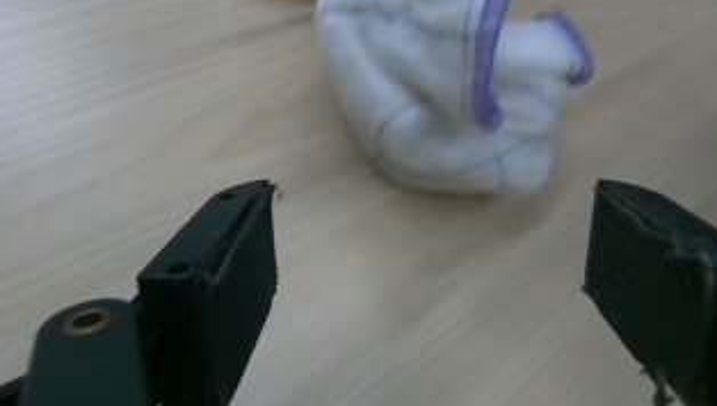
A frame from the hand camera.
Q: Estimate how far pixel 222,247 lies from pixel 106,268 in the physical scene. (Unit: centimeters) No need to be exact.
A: approximately 11 centimeters
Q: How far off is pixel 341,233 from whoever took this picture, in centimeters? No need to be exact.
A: approximately 18 centimeters
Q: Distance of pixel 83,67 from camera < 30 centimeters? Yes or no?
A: yes
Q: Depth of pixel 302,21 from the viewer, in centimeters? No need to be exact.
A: approximately 26 centimeters
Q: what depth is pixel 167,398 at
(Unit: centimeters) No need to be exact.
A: approximately 7 centimeters
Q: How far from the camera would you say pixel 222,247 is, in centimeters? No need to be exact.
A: approximately 8 centimeters
